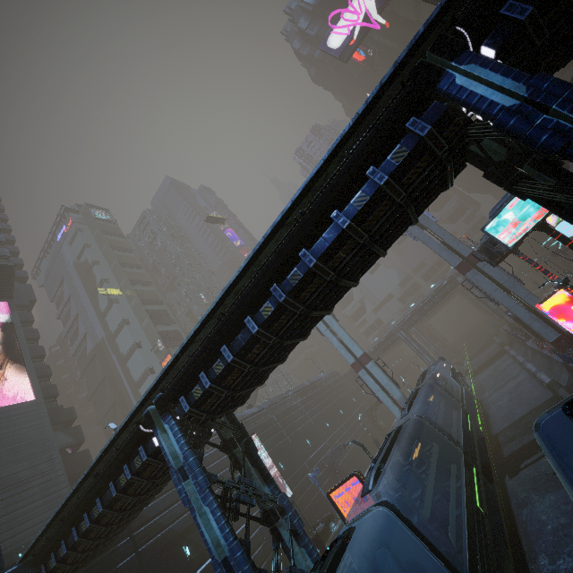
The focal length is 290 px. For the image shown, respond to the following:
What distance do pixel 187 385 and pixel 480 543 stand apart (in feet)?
36.8

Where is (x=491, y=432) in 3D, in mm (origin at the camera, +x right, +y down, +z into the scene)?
(16607, 11831, 23156)

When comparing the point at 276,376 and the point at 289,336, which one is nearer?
the point at 289,336

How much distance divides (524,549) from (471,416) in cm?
1048

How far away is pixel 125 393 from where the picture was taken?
2149 inches

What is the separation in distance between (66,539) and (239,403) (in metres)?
11.4

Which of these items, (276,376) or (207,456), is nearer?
(207,456)

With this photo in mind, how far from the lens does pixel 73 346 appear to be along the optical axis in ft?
217

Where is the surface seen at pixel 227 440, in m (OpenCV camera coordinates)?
(-2.50, 6.57, 12.20)

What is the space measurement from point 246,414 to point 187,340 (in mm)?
26495

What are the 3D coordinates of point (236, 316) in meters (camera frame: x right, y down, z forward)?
(-1.54, 0.93, 8.89)

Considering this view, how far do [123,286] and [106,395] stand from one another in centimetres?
2242

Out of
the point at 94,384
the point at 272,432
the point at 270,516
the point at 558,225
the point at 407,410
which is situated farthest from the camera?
the point at 94,384

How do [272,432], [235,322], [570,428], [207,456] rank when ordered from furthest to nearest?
[272,432] > [207,456] > [235,322] > [570,428]

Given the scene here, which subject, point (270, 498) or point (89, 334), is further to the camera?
point (89, 334)

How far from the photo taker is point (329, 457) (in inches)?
1296

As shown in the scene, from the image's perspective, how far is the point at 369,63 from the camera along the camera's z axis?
69.8 meters

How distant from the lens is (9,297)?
36.1 m

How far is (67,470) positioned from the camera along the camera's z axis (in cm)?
2958

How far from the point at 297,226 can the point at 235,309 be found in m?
3.18

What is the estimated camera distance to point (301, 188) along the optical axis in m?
7.41

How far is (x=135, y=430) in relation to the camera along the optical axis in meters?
11.0

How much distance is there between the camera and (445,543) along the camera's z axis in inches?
444
